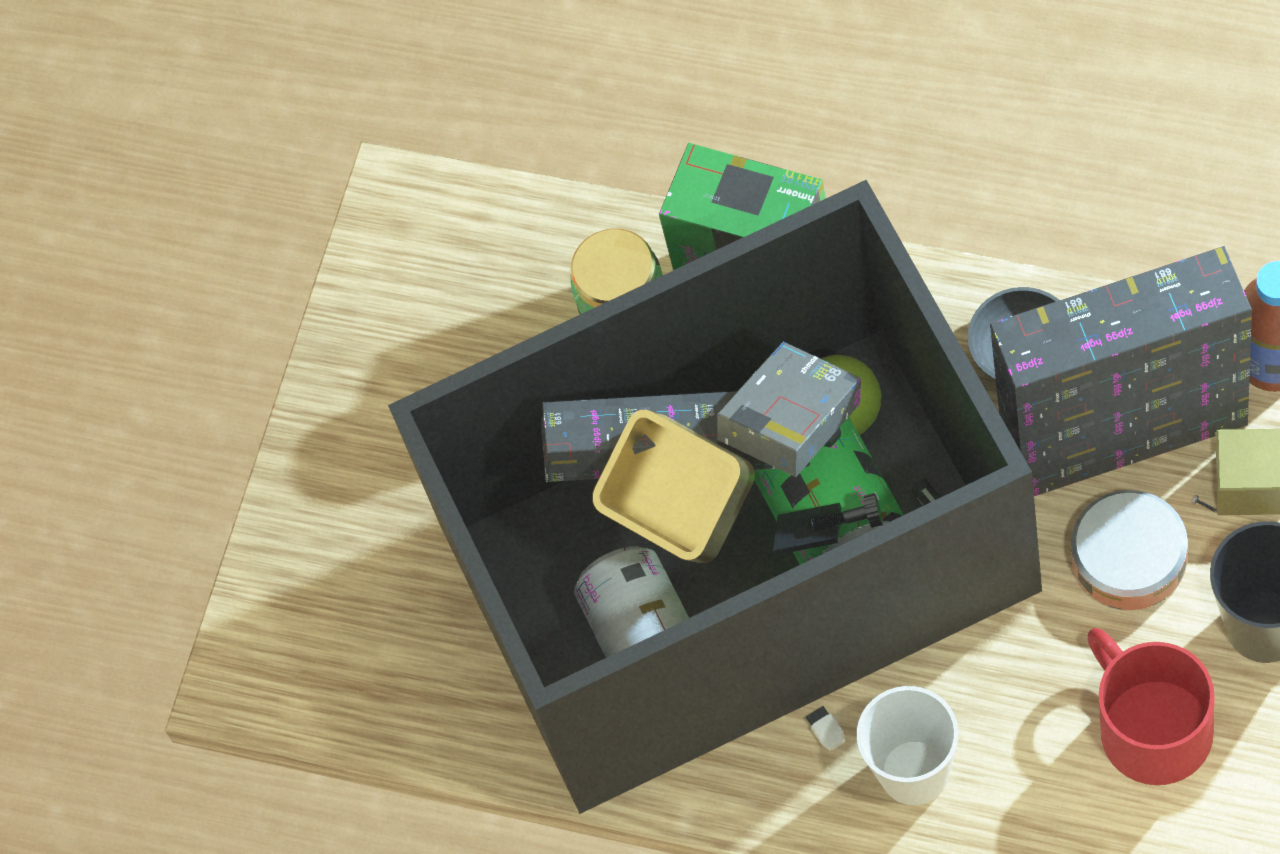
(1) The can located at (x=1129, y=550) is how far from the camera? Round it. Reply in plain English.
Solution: Approximately 291 centimetres.
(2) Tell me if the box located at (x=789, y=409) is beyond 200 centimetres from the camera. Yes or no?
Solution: yes
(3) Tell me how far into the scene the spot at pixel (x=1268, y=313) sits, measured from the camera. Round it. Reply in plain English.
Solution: 289 centimetres or so.
